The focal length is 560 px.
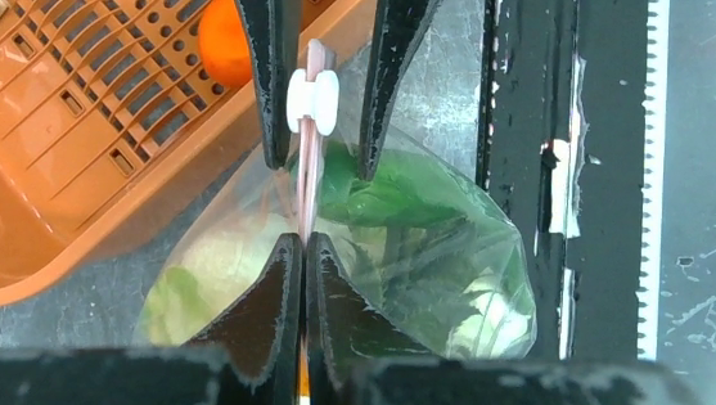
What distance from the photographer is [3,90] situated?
41.3cm

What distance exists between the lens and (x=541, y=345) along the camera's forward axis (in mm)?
420

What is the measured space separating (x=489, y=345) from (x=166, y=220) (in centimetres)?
24.5

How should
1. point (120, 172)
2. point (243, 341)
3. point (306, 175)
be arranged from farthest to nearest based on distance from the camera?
point (120, 172), point (306, 175), point (243, 341)

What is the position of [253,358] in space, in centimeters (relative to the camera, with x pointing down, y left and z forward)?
(2.0, 1.4, 7.3)

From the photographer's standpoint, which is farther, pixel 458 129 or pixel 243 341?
pixel 458 129

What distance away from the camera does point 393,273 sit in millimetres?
228

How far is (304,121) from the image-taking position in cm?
13.3

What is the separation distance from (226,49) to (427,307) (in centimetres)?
21.9

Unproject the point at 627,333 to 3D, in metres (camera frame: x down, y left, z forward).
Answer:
(0.094, -0.193, 0.420)

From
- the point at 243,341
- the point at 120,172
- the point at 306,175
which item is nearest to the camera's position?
the point at 243,341

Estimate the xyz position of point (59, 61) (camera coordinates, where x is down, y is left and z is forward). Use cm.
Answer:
(-11.2, 23.6, 41.6)

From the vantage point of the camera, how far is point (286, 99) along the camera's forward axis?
143mm

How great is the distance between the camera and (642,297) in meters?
0.421

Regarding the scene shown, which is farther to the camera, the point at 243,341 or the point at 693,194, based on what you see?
the point at 693,194

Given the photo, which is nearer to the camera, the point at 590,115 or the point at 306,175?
the point at 306,175

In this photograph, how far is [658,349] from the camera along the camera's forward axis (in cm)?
42.0

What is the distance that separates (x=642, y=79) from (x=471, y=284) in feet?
0.900

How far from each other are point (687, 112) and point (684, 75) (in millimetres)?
28

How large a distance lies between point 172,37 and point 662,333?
1.392 ft

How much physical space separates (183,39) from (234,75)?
83mm

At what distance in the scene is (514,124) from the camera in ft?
1.411

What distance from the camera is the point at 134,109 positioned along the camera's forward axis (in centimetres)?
41.5
